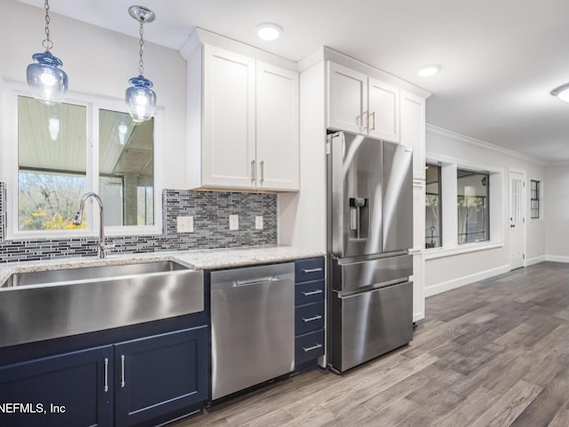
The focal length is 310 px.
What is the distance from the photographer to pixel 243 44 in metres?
2.31

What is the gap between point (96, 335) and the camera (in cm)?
150

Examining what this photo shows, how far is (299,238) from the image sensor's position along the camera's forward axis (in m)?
2.65

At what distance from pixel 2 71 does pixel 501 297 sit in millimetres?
5843

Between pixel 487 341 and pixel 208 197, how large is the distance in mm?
2885

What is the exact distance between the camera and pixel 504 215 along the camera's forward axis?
6.12 metres

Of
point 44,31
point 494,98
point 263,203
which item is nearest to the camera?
point 44,31

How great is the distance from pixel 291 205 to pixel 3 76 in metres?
2.11

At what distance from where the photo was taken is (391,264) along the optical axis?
8.51 ft

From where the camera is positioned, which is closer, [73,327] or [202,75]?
[73,327]

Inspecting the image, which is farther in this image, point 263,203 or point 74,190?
point 263,203

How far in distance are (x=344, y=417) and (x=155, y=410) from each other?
3.50 ft

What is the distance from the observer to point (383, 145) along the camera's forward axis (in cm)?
255

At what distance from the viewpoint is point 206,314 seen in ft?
6.03

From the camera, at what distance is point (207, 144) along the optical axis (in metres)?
2.17

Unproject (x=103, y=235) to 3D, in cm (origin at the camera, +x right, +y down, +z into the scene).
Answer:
(-115, 14, 196)

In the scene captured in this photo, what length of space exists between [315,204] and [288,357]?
1.13 meters

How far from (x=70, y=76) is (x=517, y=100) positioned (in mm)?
4266

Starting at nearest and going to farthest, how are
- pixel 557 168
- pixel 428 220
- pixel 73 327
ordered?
pixel 73 327, pixel 428 220, pixel 557 168

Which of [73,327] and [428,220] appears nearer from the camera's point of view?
[73,327]

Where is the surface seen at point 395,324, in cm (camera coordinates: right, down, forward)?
(93, 93, 265)

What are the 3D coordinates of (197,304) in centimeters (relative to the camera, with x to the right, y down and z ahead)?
(-50, 52, 178)

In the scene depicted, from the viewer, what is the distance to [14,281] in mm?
1632
